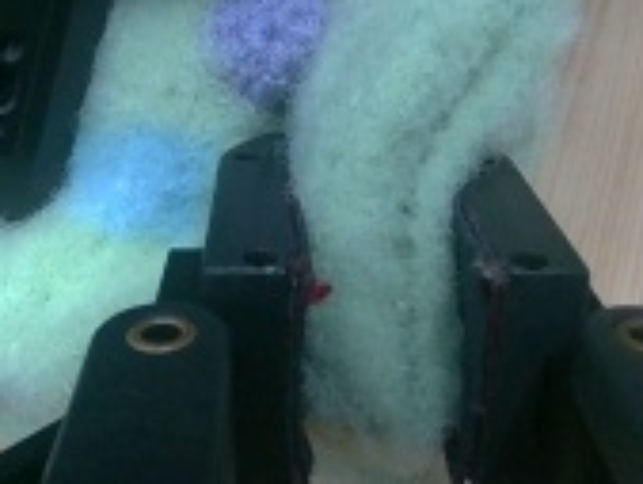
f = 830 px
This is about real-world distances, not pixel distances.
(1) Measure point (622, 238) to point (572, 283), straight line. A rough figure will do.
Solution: About 13 cm.
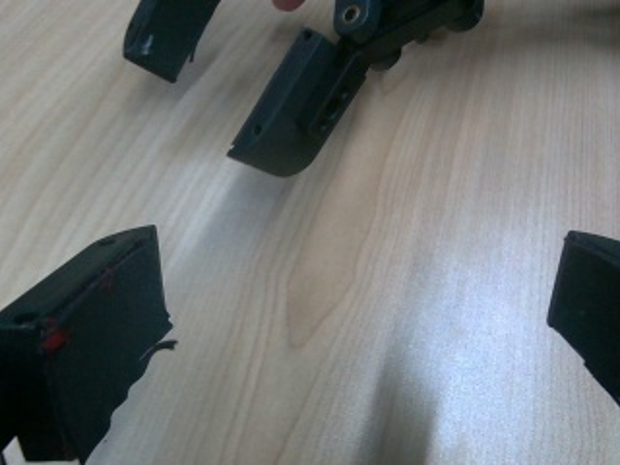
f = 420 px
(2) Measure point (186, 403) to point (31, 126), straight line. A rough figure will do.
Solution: About 14 cm.
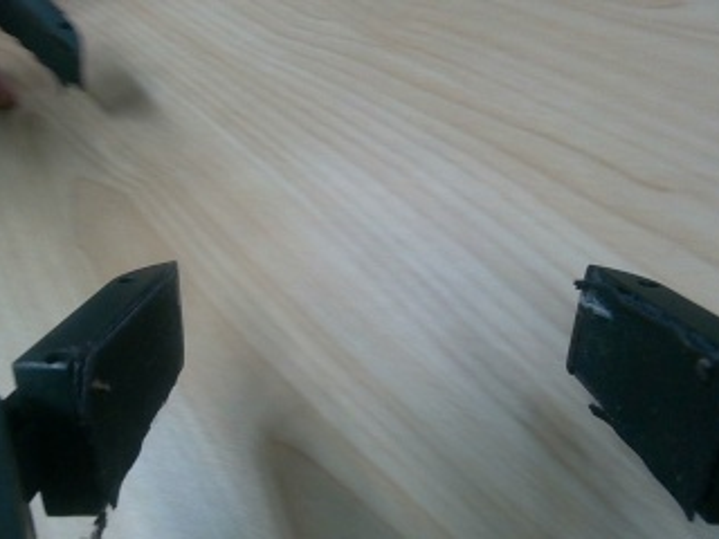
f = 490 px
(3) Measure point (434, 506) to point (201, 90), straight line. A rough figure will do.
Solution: About 18 cm.
